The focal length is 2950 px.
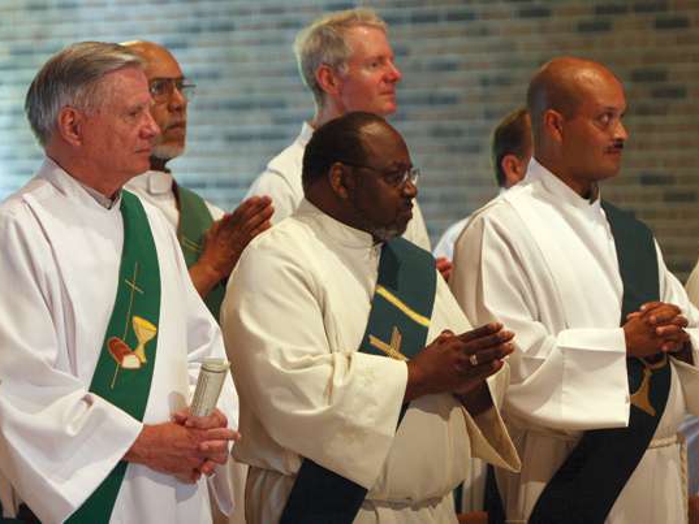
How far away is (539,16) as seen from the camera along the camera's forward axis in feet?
51.2

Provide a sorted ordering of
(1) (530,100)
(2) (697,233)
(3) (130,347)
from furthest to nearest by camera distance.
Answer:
(2) (697,233) > (1) (530,100) > (3) (130,347)

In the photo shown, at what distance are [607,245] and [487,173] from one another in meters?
6.14

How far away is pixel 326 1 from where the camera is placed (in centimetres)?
1619

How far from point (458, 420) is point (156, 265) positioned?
4.00 ft

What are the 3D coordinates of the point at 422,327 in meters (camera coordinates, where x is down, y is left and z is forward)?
(0.19, -0.21, 8.52)

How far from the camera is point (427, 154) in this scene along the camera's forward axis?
52.5 feet

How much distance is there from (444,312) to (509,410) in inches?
27.0

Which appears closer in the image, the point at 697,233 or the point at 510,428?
the point at 510,428

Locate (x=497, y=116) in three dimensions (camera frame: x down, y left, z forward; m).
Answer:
(-0.78, -0.79, 15.77)

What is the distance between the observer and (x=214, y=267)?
9.44m

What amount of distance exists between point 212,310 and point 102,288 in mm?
2449

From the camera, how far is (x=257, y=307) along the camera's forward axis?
820 cm

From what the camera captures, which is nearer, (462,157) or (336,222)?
(336,222)

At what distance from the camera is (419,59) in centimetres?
1593

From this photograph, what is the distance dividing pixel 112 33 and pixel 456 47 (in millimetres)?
2124

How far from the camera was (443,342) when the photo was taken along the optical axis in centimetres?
799

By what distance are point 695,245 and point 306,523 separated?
24.6 feet

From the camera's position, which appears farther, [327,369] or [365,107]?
[365,107]

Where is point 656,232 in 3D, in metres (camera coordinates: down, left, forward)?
(-0.16, -1.61, 15.50)

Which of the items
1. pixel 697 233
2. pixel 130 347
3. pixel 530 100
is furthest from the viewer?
pixel 697 233

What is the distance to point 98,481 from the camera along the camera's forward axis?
22.8 ft

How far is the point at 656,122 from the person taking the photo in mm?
15355
